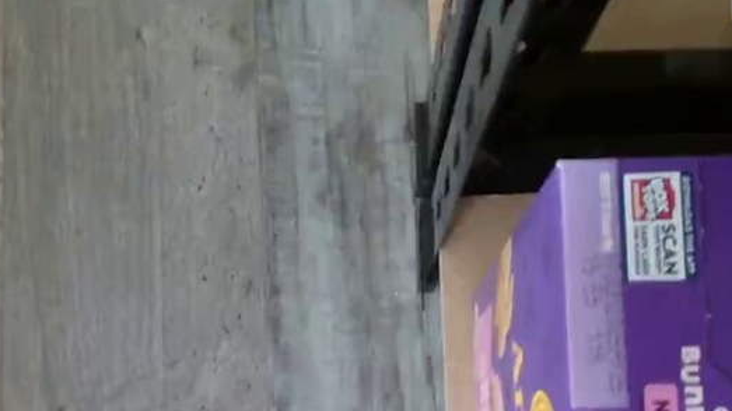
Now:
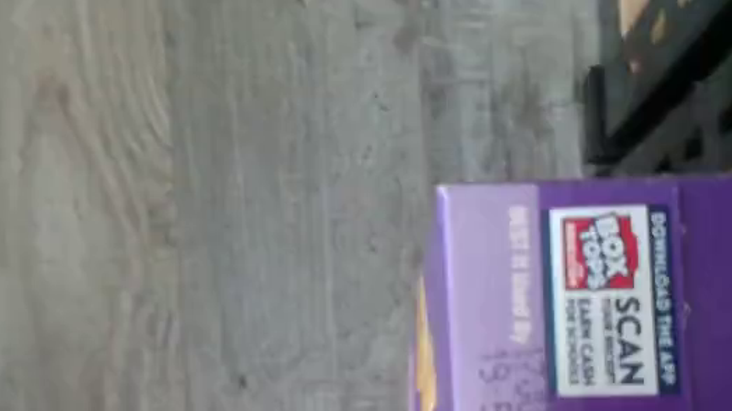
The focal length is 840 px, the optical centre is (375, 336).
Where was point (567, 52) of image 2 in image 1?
[400, 92]
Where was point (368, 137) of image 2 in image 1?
[203, 169]
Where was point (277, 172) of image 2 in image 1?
[109, 201]
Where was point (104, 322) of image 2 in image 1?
out of view
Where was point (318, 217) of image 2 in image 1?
[149, 246]
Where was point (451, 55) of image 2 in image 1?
[287, 92]
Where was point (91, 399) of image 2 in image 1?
out of view
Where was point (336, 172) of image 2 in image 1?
[169, 202]
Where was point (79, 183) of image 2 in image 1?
out of view
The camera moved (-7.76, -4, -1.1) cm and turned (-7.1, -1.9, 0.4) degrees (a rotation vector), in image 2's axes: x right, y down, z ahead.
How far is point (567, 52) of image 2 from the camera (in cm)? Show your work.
Same point in image 1: (400, 92)
Lens distortion: small
Corrected for the turn = (400, 92) rotated by (7.1, 1.9, -0.4) degrees = (428, -26)
Parallax in x = 428 - 567 = -139 px
Pixels from centre = 428 - 375 = 53 px
Depth = (focal length * move right - pixels from centre * move ahead) / parallax = (840 * (-7.76) - 53 * (-1.1)) / (-139) = (-6518.4 - (-58.3)) / (-139) = -6460.1 / (-139) = 46.5 cm
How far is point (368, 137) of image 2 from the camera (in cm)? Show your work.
Same point in image 1: (203, 169)
Lens distortion: small
Corrected for the turn = (203, 169) rotated by (7.1, 1.9, -0.4) degrees = (225, 60)
Parallax in x = 225 - 368 = -143 px
Pixels from centre = 225 - 375 = -150 px
Depth = (focal length * move right - pixels from centre * move ahead) / parallax = (840 * (-7.76) - (-150) * (-1.1)) / (-143) = (-6518.4 - 165) / (-143) = -6683.4 / (-143) = 46.7 cm
